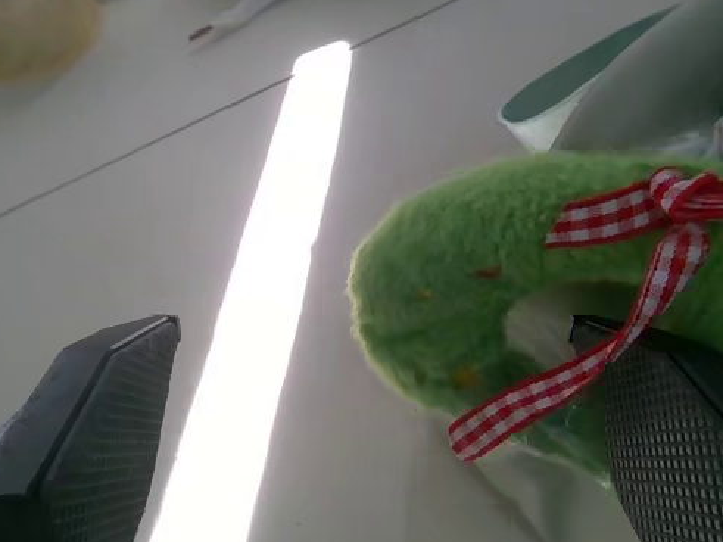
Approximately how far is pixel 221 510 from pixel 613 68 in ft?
0.57

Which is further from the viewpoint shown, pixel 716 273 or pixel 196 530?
pixel 196 530

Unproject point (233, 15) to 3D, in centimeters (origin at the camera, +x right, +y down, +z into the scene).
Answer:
(-7.9, -15.8, 36.1)

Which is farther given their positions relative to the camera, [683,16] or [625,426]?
[683,16]

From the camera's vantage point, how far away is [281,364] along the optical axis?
0.23 m

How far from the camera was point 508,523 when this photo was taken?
0.20m

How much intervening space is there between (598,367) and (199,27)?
1.138 feet

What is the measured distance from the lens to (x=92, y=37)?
347mm

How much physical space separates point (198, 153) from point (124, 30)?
12.8 centimetres

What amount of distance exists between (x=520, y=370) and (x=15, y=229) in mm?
248

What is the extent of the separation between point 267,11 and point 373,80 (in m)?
0.10

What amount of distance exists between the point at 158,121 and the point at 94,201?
0.06 m

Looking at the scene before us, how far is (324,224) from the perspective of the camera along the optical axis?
0.27 m

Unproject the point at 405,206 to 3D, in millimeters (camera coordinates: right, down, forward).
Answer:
(8, -11, 103)

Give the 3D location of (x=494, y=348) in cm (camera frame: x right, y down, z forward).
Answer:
(2.5, 1.5, 11.0)

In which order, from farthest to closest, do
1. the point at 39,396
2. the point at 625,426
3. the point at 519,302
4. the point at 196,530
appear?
1. the point at 196,530
2. the point at 519,302
3. the point at 625,426
4. the point at 39,396

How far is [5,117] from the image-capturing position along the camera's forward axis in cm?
31.0

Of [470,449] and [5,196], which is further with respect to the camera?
[5,196]

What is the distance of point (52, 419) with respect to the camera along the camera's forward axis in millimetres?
63

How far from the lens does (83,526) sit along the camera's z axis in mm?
62

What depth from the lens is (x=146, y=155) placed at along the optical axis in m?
0.29

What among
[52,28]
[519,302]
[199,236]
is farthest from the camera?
[52,28]

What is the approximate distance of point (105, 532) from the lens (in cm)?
6.7
